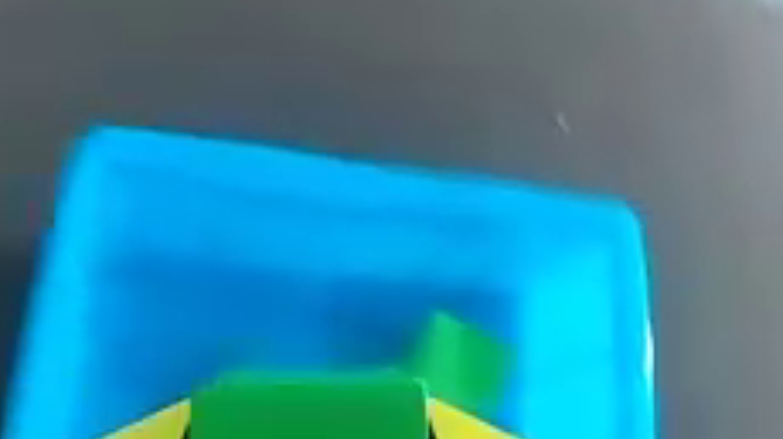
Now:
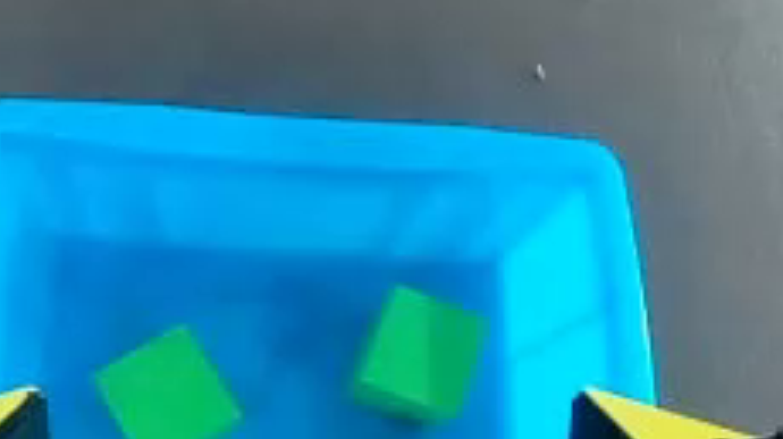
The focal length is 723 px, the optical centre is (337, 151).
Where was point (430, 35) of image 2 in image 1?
[467, 84]
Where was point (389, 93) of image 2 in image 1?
[429, 135]
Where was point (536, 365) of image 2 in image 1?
[549, 394]
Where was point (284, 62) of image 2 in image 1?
[335, 99]
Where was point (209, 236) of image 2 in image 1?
[269, 258]
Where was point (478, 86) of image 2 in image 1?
[507, 135]
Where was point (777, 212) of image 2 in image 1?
[762, 267]
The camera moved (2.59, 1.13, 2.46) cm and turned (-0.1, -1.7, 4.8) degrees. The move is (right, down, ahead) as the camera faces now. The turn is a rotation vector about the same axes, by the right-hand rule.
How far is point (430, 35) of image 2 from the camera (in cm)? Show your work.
In image 1: (467, 84)
Lens distortion: small
Corrected for the turn = (467, 84) rotated by (0.1, 1.7, -4.8) degrees = (483, 71)
Shift in x = 483 − 430 = 53 px
Pixels from centre = 483 − 337 = 146 px
Depth = (focal length × move right − pixels from centre × move ahead) / shift = (723 × 2.59 − 146 × 2.46) / 53 = (1872.57 − 359.16) / 53 = 1513.41 / 53 = 28.6 cm
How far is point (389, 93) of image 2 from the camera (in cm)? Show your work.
In image 1: (429, 135)
Lens distortion: small
Corrected for the turn = (429, 135) rotated by (0.1, 1.7, -4.8) degrees = (449, 125)
Shift in x = 449 − 389 = 60 px
Pixels from centre = 449 − 337 = 112 px
Depth = (focal length × move right − pixels from centre × move ahead) / shift = (723 × 2.59 − 112 × 2.46) / 60 = (1872.57 − 275.52) / 60 = 1597.05 / 60 = 26.6 cm
